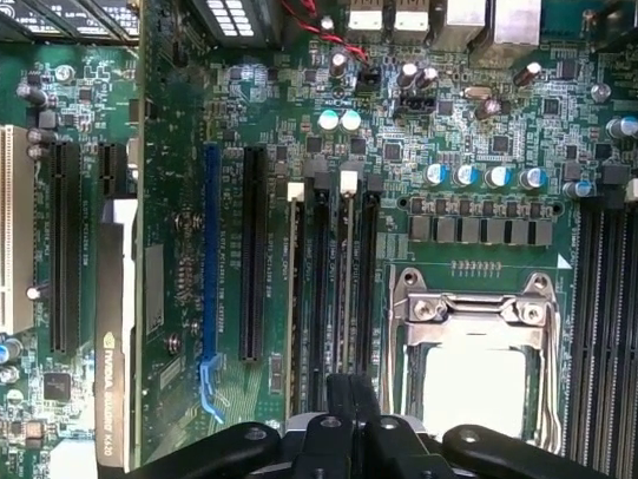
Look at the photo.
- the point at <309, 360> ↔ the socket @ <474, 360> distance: 70 millimeters
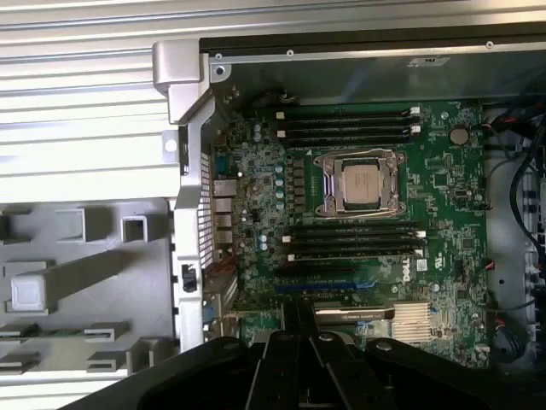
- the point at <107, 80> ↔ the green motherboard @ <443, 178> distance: 415 millimeters
